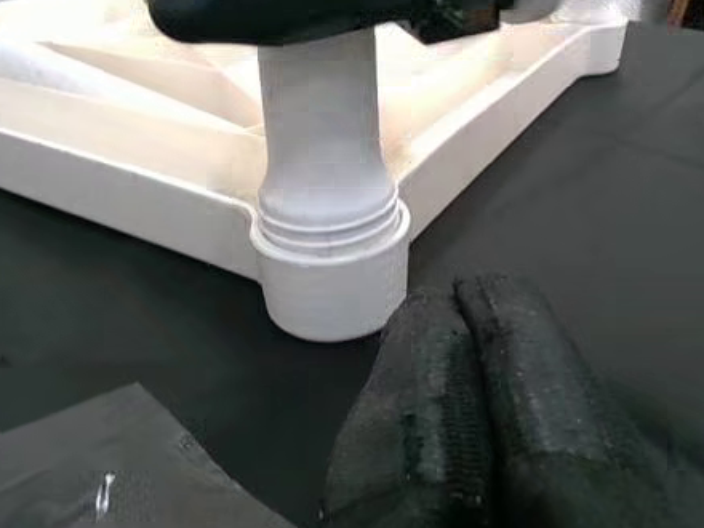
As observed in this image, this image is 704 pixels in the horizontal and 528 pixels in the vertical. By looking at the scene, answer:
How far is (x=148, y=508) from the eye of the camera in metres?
0.187

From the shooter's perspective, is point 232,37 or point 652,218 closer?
point 232,37

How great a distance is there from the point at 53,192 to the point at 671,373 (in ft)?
0.924

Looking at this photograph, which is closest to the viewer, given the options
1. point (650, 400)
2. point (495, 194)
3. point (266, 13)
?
point (266, 13)

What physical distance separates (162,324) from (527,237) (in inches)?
6.35

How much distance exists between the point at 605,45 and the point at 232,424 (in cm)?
40.1

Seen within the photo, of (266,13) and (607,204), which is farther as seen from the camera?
(607,204)

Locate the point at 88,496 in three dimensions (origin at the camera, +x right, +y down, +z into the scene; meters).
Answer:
(-0.074, 0.065, 0.191)

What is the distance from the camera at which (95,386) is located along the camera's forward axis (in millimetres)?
228

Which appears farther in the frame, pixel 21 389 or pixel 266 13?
pixel 21 389

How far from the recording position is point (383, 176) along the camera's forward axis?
0.227 metres

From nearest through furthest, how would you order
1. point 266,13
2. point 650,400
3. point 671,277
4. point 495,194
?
point 266,13, point 650,400, point 671,277, point 495,194

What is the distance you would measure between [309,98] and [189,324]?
0.102 m

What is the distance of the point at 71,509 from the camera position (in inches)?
7.41

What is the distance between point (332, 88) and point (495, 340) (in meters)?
0.140

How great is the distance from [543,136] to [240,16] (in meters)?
0.271

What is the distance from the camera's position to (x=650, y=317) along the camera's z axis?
24.3 cm

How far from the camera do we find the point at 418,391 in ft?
0.219

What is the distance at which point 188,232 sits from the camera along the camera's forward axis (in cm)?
27.7

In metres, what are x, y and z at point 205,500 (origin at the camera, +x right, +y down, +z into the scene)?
(-0.041, 0.066, 0.188)

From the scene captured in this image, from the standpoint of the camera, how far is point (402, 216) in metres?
0.238

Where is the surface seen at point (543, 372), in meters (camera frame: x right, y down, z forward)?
(0.020, 0.011, 0.067)

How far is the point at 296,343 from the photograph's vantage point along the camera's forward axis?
23.9cm
